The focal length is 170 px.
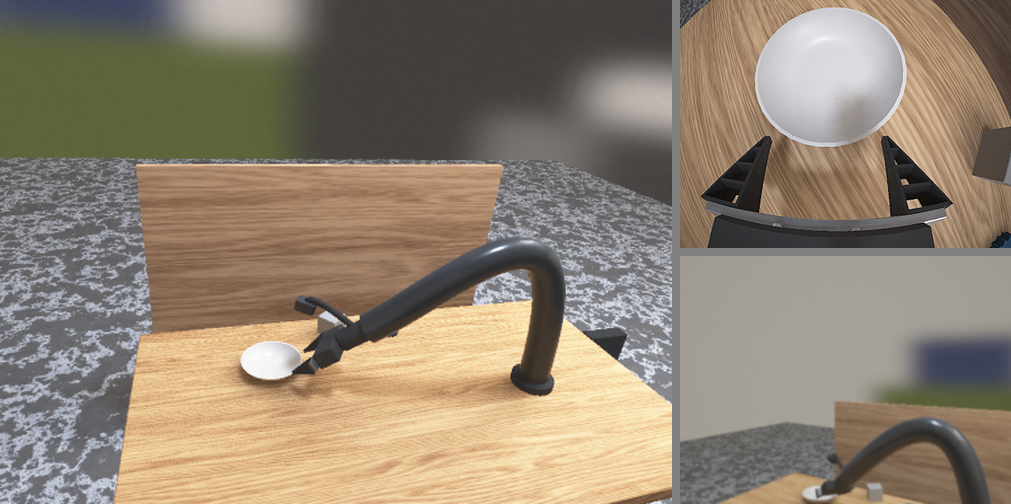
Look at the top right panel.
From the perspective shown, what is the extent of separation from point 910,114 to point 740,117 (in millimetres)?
171

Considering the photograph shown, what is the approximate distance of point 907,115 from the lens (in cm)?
14.9

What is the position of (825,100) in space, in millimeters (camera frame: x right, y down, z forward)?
(-18, -21, 149)

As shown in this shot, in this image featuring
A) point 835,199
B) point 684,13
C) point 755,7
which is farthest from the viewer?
point 684,13

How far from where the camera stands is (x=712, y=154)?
0.15 m

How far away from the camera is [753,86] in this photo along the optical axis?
0.16 meters

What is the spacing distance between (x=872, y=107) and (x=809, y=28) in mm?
100

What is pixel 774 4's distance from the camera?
17.1 cm

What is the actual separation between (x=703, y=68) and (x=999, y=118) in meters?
0.39

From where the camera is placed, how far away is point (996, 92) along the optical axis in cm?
14.8

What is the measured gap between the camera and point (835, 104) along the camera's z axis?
5.85 inches

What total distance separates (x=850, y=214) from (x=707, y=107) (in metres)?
0.20

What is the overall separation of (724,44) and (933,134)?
0.27m

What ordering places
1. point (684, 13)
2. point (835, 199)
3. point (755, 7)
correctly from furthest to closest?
point (684, 13) > point (755, 7) > point (835, 199)

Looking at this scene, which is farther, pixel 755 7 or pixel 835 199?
pixel 755 7

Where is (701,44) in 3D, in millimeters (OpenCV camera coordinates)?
(-219, -118, 171)

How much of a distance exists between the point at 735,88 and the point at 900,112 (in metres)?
0.18

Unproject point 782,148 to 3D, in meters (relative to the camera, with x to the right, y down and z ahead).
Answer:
(-0.059, 0.023, 0.150)

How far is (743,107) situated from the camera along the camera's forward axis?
15.6cm

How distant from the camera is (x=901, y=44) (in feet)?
0.52

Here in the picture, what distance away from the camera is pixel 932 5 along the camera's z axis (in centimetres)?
16.3
